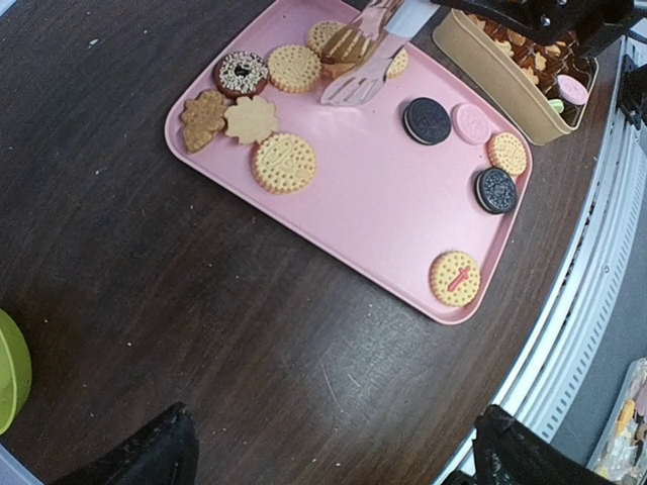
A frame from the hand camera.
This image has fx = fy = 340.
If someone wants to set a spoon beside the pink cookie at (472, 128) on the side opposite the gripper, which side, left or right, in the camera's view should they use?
right
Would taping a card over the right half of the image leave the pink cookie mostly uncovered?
no
